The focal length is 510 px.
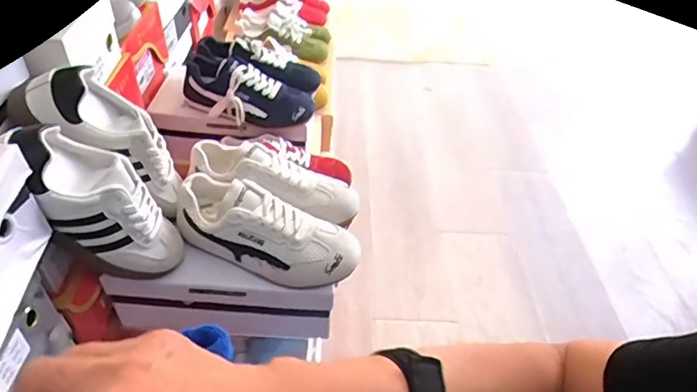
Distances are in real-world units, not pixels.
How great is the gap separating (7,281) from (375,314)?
0.883 meters

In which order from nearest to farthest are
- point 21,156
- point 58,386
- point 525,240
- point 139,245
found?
point 58,386 < point 21,156 < point 139,245 < point 525,240

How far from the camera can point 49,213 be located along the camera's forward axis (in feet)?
1.556

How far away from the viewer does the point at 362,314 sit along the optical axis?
3.971ft

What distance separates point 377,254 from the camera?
51.82 inches

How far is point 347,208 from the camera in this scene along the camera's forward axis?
65.8 cm

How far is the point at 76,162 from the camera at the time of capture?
50.7cm

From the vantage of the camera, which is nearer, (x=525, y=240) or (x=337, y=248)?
(x=337, y=248)

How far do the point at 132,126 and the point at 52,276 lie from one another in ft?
0.612

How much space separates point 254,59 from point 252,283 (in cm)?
45.0

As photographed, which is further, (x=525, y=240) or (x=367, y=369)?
(x=525, y=240)

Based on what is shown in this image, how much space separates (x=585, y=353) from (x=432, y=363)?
9.7 cm

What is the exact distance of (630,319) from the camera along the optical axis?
53.05 inches

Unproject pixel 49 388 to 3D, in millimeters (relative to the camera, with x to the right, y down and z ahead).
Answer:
(-135, 86, 228)

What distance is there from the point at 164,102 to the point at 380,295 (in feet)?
2.209

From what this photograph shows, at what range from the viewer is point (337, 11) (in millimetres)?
2591

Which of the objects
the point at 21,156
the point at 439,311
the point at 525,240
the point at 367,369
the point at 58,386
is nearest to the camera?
the point at 58,386

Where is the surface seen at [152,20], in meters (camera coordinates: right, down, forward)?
(-0.335, -0.300, 0.864)

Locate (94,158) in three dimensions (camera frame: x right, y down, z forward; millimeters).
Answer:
(-258, -38, 512)

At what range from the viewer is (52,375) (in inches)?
9.06

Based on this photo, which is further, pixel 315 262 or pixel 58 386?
pixel 315 262

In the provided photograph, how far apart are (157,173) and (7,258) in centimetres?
20.1

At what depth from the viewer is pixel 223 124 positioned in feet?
2.845
